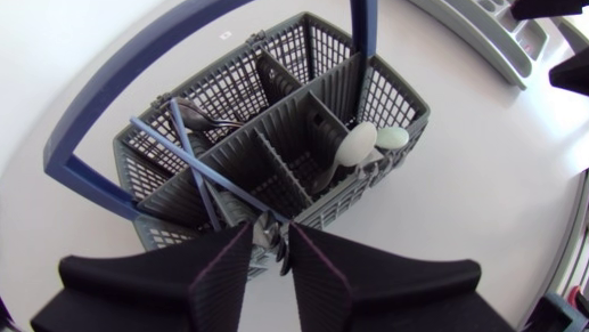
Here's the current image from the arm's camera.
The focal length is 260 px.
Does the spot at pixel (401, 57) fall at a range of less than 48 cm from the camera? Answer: Yep.
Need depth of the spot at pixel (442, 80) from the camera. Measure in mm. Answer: Around 309 mm.
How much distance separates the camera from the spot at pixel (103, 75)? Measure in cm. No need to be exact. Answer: Around 8 cm.
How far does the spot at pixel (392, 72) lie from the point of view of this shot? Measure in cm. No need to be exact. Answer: Around 18 cm.
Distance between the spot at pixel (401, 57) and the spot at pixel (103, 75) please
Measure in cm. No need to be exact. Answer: Around 36 cm.
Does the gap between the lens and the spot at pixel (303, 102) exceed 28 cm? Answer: Nope.
